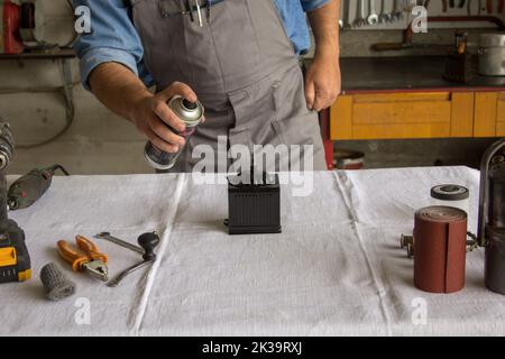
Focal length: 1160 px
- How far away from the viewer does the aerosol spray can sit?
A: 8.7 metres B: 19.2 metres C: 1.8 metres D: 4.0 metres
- C
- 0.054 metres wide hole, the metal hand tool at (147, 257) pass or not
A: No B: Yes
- B
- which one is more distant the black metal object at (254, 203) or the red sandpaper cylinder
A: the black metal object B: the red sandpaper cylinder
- A
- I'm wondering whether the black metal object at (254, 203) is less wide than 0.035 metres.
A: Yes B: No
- B
